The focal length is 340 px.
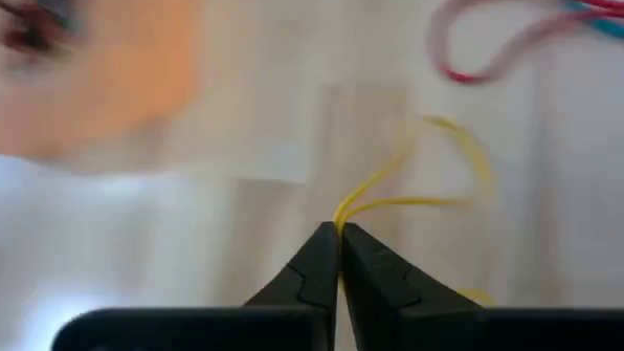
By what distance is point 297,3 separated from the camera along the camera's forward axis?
0.175 metres

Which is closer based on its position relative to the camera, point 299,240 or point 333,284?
point 333,284

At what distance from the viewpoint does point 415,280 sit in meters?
0.068

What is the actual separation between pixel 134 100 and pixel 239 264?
0.121m

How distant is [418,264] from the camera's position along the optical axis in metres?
0.135

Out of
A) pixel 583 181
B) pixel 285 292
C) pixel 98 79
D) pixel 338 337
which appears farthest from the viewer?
pixel 98 79

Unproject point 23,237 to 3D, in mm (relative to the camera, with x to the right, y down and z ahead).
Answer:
(-189, 41, 218)

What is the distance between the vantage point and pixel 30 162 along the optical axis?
22.6cm

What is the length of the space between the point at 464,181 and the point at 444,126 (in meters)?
0.024

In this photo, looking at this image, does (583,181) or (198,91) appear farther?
(198,91)

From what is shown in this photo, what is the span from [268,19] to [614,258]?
17.9 cm

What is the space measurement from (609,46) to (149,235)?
0.726 ft

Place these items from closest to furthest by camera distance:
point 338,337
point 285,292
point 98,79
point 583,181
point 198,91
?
1. point 285,292
2. point 583,181
3. point 338,337
4. point 198,91
5. point 98,79

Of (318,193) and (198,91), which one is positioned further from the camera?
(198,91)

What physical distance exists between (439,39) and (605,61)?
60mm

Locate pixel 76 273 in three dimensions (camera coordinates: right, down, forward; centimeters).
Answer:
(-13.9, 5.8, 19.6)

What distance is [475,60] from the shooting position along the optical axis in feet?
0.460

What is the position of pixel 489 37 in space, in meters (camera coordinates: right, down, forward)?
(0.073, -0.057, 0.140)

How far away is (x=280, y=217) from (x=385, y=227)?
0.160 ft

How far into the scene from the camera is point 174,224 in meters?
0.178

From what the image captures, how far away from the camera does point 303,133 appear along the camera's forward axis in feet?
0.529

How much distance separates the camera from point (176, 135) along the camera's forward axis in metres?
0.187

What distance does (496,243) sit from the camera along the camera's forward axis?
0.416ft
